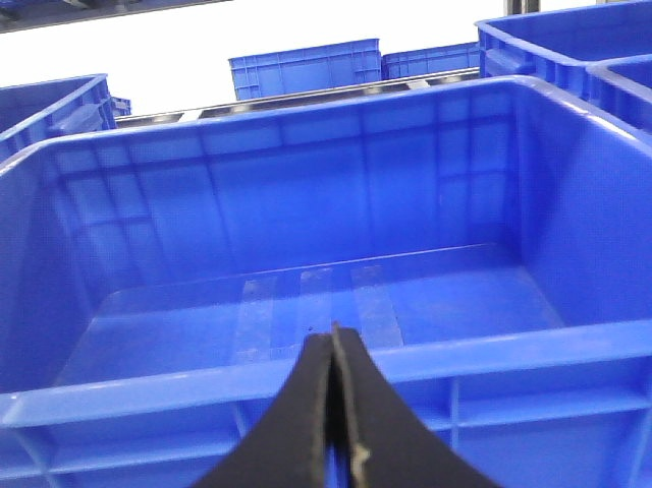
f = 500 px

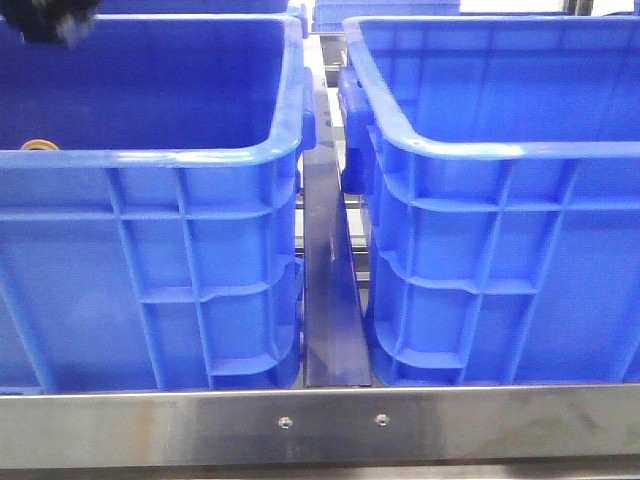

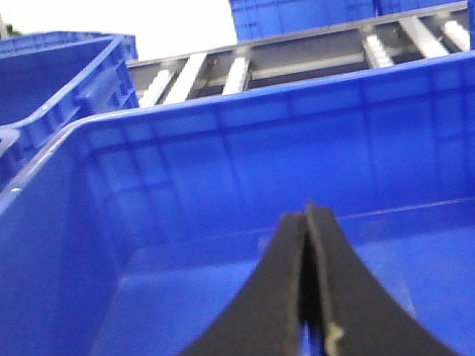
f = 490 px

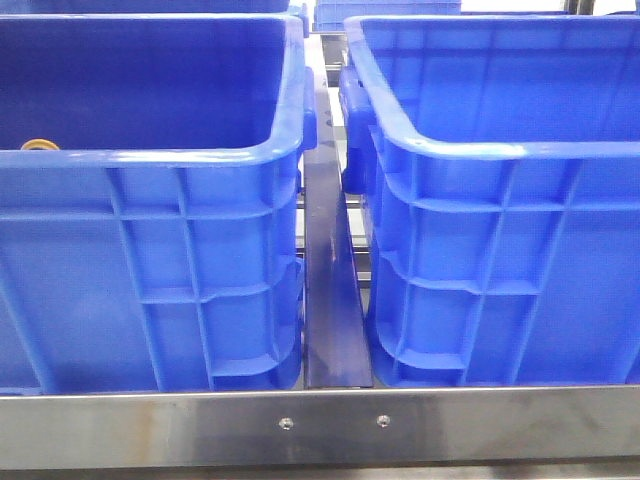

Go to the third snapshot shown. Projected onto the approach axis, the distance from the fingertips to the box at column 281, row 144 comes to 338 mm.
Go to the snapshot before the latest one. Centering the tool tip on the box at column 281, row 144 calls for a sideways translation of 17 mm to the left.
